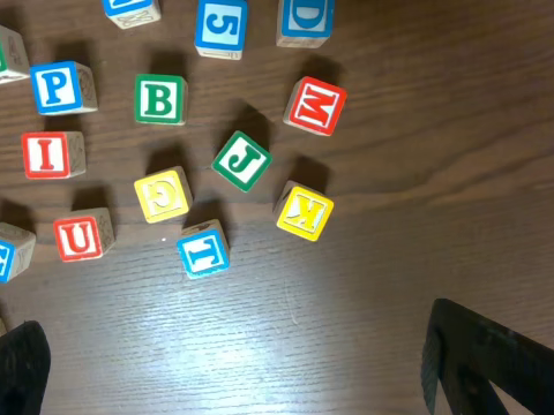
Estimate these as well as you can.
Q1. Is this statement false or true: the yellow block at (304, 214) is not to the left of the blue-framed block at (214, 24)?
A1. true

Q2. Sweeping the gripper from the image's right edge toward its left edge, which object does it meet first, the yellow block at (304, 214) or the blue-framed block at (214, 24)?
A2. the yellow block

